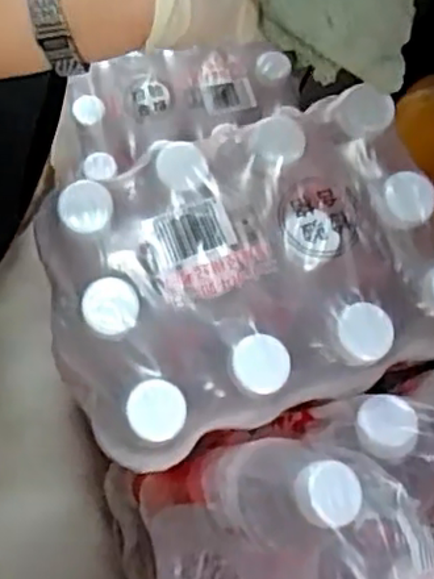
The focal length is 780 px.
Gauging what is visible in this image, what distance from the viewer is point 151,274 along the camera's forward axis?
0.428 meters

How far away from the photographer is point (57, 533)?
2.648 ft

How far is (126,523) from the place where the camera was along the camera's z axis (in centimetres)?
69.2

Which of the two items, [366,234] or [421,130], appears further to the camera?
[421,130]

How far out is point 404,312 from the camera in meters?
0.450

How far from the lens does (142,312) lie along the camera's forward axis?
16.55 inches

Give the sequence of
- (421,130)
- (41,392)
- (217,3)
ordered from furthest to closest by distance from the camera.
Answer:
1. (41,392)
2. (421,130)
3. (217,3)

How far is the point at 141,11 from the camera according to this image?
306mm

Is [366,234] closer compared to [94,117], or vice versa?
[366,234]

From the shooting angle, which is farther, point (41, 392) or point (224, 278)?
point (41, 392)

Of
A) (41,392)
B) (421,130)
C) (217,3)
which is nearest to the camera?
(217,3)

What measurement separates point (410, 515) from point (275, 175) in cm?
19.1

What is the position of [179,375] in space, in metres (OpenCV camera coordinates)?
(-0.021, 0.045, 0.426)

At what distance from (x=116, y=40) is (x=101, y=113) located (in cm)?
37.1

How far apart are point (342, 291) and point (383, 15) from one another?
5.87 inches

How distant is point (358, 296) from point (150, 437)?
136 millimetres

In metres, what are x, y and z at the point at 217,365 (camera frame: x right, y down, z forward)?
(0.000, 0.039, 0.426)

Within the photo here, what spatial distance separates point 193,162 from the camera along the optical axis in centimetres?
44.4

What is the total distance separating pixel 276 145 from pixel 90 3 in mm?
168

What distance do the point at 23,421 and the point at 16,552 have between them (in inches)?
4.89

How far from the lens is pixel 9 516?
2.643ft

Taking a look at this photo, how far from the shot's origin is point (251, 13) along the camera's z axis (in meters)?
0.369

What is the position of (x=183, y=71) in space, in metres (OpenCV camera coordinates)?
(-0.031, -0.205, 0.711)
